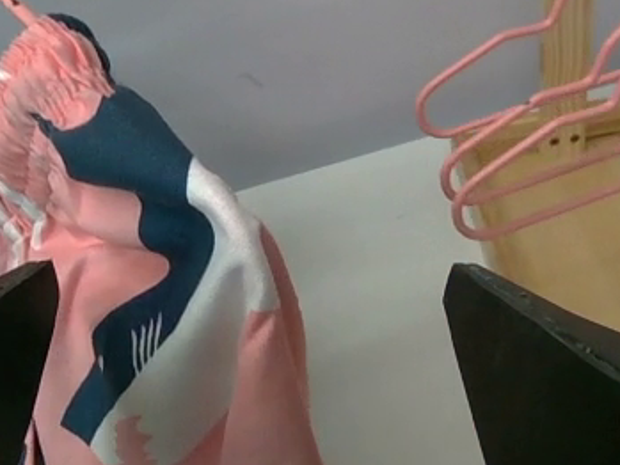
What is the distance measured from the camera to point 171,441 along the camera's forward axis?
17.4 centimetres

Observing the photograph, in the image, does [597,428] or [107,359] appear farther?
[107,359]

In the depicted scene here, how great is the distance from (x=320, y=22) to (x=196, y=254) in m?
0.721

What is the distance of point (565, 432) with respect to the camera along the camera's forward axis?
10.7 cm

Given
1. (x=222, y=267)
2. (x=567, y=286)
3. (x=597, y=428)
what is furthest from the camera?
(x=567, y=286)

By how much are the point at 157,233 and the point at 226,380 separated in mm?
38

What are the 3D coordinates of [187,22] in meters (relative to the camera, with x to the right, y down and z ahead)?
(-0.144, -0.251, 0.788)

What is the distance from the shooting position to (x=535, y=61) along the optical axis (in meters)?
0.915

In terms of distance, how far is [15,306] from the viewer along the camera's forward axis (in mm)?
123

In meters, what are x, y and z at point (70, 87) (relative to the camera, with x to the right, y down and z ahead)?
(-0.056, -0.035, 0.157)

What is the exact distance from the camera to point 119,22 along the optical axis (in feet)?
2.535

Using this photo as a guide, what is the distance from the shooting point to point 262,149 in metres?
0.947

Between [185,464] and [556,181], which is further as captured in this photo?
[556,181]

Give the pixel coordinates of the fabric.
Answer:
[155, 329]

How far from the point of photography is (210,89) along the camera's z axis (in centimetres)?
86.1

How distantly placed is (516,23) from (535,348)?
0.850 metres

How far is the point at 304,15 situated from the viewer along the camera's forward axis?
0.811 metres

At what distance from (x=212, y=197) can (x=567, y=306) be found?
0.598 m
